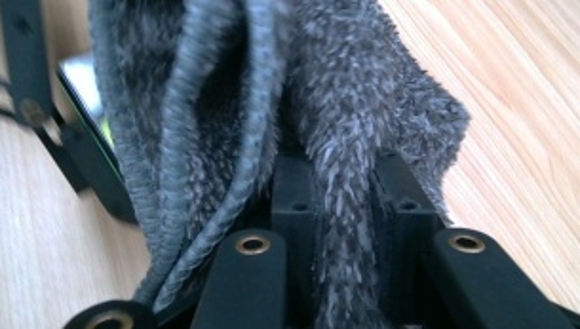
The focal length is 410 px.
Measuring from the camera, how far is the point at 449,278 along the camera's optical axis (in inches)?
2.45

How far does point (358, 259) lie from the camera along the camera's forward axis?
0.271ft

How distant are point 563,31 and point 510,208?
20.8 cm

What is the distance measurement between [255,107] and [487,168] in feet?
0.721

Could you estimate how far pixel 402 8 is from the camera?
31.6 centimetres

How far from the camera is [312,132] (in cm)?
9.4

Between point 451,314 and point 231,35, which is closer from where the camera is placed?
point 451,314

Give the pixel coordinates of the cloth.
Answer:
(280, 80)

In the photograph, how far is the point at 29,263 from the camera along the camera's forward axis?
0.178m

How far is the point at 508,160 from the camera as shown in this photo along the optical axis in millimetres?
266

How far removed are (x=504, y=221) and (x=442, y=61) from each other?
12.3 centimetres

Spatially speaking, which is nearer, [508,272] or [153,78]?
[508,272]

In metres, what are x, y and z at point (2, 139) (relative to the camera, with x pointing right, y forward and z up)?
(-0.137, 0.199, 0.012)

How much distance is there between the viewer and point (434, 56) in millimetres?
297

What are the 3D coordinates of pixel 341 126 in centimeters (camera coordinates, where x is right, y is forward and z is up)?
(1.2, 9.3, 0.9)

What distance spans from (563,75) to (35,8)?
0.360m

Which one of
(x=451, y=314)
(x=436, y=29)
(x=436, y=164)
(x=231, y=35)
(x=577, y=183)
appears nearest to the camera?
(x=451, y=314)

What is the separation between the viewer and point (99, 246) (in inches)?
7.36
